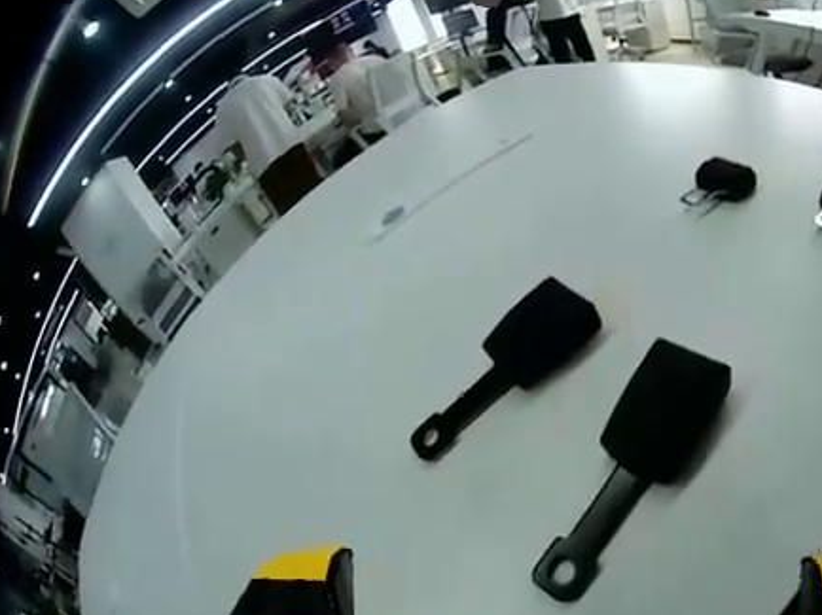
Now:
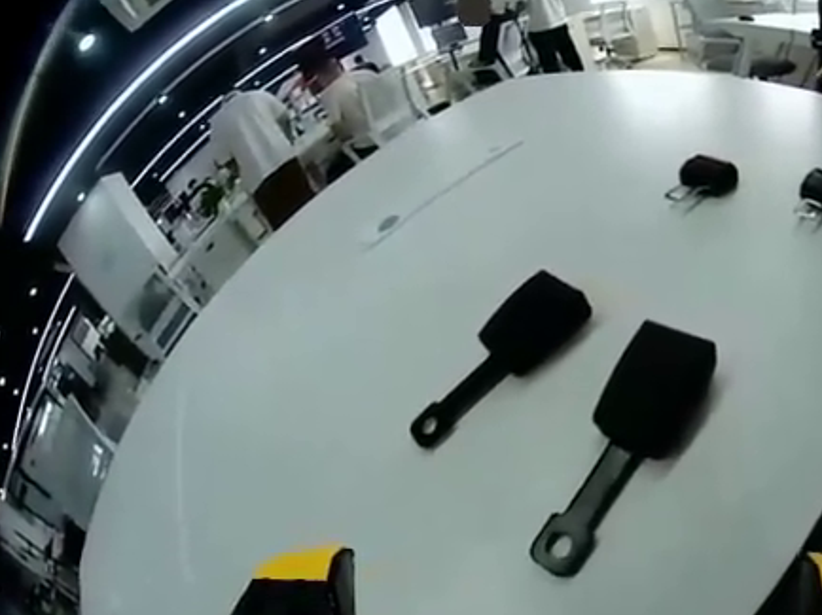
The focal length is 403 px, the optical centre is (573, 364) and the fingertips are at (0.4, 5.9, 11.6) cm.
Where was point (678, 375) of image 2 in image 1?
[690, 398]
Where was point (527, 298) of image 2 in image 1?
[534, 307]
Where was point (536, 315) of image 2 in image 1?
[544, 326]
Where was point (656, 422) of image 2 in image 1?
[665, 446]
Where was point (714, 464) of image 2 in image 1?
[724, 489]
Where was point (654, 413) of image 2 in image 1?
[663, 437]
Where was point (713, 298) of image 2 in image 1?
[729, 310]
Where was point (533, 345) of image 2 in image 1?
[539, 357]
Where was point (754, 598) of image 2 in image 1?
out of view
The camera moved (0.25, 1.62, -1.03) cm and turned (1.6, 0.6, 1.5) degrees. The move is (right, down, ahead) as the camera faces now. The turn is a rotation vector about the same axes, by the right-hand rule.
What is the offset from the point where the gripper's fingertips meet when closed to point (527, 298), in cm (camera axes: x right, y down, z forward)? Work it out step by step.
In image 1: (534, 307)
Lens distortion: too large to triangulate
Estimated depth ~ 27.8 cm
Right of the camera = (x - centre x) * depth / focal length = (527 - 573) * 27.8 / 403 = -3.2 cm
Down from the camera = (y - centre y) * depth / focal length = (298 - 364) * 27.8 / 403 = -4.6 cm
Offset = (right, down, depth) - fingertips = (-3.2, -4.6, 27.8) - (0.4, 5.9, 11.6) = (-3.6, -10.5, 16.2) cm
Is that point where the fingertips would close? no
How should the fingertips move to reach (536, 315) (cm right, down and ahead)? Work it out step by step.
In image 1: (544, 326)
Lens distortion: small
With the camera's turn undone = (544, 326) rotated by (-1.6, -0.6, -1.5) degrees = (539, 338)
Disparity in y = 338 - 315 = 23 px
Pixels from centre = 338 - 364 = -26 px
Depth = (focal length * move down - pixels from centre * move ahead) / disparity = (403 * 1.62 - (-26) * (-1.03)) / 23 = (652.86 - 26.78) / 23 = 626.08 / 23 = 27.2 cm
Right of the camera = (x - centre x) * depth / focal length = (536 - 573) * 27.2 / 403 = -2.5 cm
Down from the camera = (y - centre y) * depth / focal length = (315 - 364) * 27.2 / 403 = -3.3 cm
Offset = (right, down, depth) - fingertips = (-2.5, -3.3, 27.2) - (0.4, 5.9, 11.6) = (-2.9, -9.2, 15.6) cm
Is that point where the fingertips would close? no
